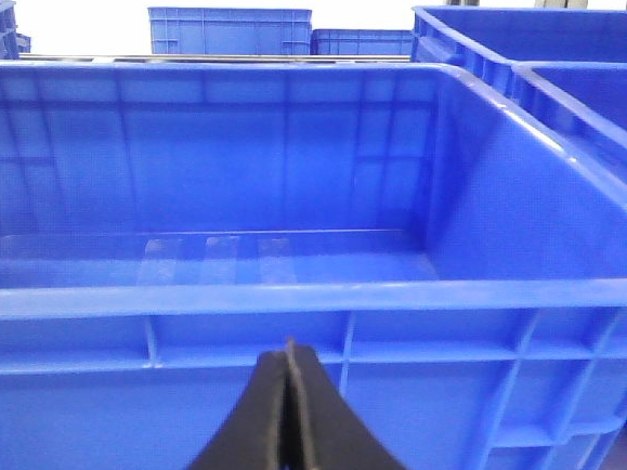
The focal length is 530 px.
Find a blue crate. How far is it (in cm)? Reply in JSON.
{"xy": [180, 30], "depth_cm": 141.6}
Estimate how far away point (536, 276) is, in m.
0.312
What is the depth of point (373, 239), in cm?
51.3
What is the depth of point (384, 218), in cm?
52.1
